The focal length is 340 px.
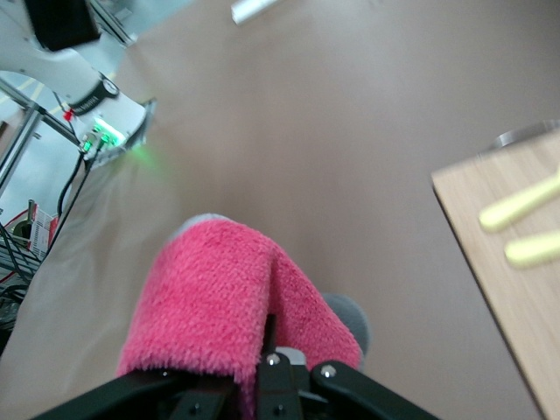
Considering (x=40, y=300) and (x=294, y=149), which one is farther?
(x=40, y=300)

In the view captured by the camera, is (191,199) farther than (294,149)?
Yes

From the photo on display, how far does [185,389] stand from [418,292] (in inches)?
13.28

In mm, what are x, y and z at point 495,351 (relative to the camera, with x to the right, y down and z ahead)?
(209, 137, 328)

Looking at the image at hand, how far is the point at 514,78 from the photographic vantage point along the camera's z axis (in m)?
0.467

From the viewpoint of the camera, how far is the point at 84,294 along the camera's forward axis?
2.161 feet

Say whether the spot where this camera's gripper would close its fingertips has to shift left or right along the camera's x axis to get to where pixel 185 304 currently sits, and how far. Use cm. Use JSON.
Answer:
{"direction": "left", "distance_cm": 2.3}

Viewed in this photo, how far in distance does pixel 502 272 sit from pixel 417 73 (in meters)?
0.356

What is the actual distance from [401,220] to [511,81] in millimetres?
254

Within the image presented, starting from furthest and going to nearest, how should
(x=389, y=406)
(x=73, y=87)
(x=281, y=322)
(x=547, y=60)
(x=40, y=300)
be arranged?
(x=73, y=87) > (x=40, y=300) > (x=547, y=60) > (x=281, y=322) > (x=389, y=406)

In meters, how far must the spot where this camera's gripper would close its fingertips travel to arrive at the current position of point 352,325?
0.092

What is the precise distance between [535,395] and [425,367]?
90 millimetres

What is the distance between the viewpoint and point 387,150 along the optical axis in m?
0.503

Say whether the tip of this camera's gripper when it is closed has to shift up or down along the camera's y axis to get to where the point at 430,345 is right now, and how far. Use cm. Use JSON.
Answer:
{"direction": "down", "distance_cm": 8.2}

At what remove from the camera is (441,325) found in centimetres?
35.9

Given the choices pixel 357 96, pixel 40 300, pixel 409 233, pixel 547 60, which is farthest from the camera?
pixel 40 300

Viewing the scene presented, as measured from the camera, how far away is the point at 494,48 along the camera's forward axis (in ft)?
1.667

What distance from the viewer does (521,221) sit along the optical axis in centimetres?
36.4

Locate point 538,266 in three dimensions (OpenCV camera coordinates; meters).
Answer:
(0.259, 0.056, 0.339)

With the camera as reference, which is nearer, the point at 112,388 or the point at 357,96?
the point at 112,388

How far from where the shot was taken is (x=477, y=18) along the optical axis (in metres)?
0.556

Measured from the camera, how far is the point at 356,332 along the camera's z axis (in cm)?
23.9

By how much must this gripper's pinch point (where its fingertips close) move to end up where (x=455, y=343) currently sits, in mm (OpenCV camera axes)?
(189, 76, 182)

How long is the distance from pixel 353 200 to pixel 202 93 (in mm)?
553

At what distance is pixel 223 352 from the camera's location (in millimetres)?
109

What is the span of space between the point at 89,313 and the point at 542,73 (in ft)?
2.687

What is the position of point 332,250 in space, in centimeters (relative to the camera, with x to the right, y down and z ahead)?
(6.9, 5.3, 46.0)
